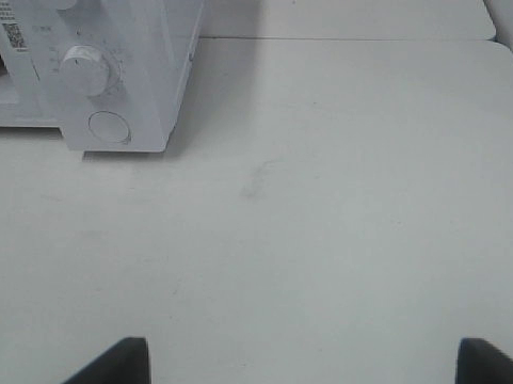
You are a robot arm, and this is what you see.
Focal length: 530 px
Do you know how wide the round button is?
Roughly 36 mm.
How far into the scene is the round button, counting from the camera?
Roughly 494 mm.
